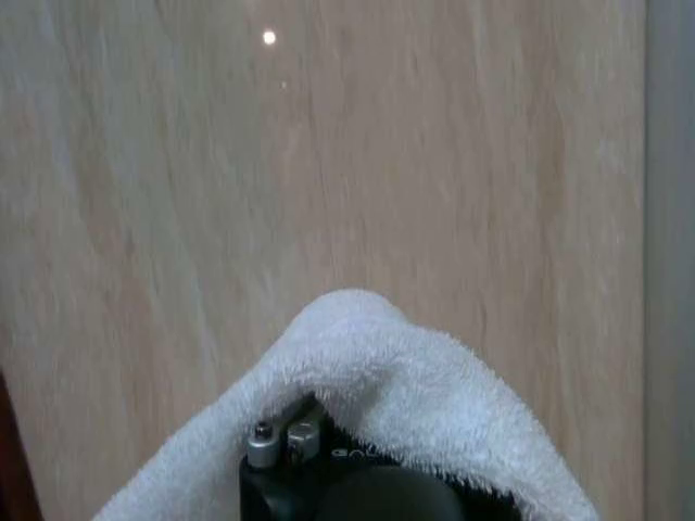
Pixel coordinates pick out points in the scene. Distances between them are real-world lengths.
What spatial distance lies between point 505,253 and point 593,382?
4.34 inches

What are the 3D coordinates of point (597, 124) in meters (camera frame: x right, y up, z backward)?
(0.183, 0.077, -0.262)

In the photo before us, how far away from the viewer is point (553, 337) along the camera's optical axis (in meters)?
0.28

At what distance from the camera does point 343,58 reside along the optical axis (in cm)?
24.7

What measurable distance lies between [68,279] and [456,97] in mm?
295

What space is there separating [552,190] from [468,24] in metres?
0.11

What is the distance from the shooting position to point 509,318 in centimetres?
27.4

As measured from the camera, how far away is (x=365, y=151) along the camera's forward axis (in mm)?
255

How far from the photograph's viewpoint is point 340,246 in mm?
262

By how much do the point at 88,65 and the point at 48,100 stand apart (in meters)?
0.03

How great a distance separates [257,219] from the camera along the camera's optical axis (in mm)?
255

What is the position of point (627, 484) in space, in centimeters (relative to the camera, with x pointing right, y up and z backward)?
(22.8, -13.8, -29.1)

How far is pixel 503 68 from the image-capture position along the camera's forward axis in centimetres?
25.4

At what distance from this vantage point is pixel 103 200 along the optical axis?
247 millimetres

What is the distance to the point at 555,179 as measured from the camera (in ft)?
0.87

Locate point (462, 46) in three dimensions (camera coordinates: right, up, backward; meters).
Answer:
(0.078, 0.116, -0.251)

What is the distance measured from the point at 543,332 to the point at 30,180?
1.257 ft

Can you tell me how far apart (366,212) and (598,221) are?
0.18 meters
